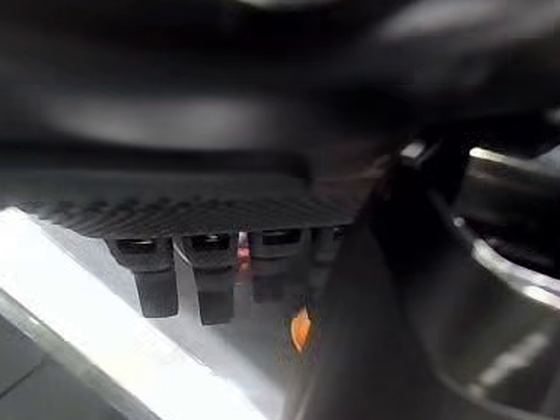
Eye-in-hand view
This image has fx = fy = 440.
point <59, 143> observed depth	6 cm
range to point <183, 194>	7 cm
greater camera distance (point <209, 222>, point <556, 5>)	point <209, 222>
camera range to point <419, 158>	7 cm
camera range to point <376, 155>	7 cm
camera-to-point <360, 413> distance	6 cm
